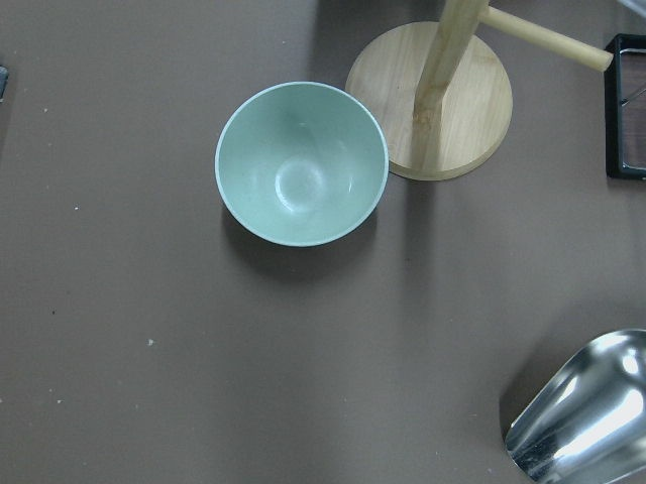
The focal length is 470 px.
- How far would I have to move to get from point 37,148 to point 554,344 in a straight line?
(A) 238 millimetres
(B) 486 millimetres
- B
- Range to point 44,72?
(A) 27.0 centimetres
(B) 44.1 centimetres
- B
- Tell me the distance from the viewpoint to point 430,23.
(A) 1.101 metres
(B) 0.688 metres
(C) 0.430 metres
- C
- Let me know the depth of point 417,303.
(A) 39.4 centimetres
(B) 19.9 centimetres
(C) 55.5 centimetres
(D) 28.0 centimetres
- A
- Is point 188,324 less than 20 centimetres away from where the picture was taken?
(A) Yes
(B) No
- B
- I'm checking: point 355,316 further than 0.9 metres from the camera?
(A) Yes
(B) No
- B
